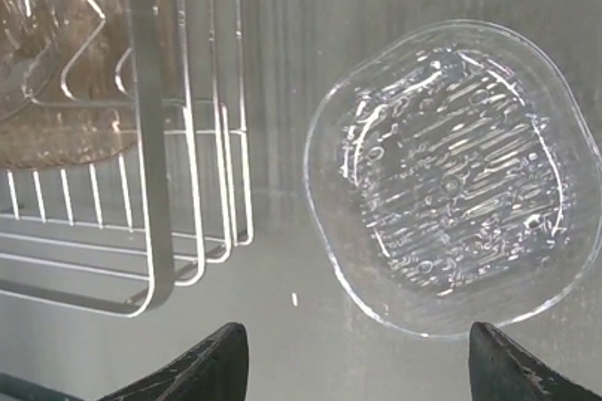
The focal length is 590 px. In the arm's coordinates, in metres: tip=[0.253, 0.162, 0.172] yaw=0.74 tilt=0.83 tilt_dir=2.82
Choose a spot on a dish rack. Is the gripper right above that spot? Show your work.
Dish rack: pixel (102, 236)
Going straight down, the gripper lands at: (513, 249)
Offset right in the picture ~ -0.303 m
Offset up in the picture ~ -0.016 m (as if seen from straight overhead; perspective puts the point's pixel above the landing spot)
Picture right, in the arm's axes = (cos(yaw), sin(yaw)) = (cos(0.74), sin(0.74)) = (0.738, 0.674)
Picture up, in the arm's axes = (-sin(yaw), cos(yaw)) = (-0.674, 0.738)
Move = offset right * picture right + offset up * picture up = -0.303 * (0.738, 0.674) + (-0.016) * (-0.674, 0.738) = (-0.213, -0.216) m
Target = tip + move = (0.253, 0.162) + (-0.213, -0.216) = (0.040, -0.054) m
Length of the move = sqrt((-0.213)**2 + (-0.216)**2) = 0.303 m
Lined up (within 0.02 m)? 0.303 >= 0.02, so no
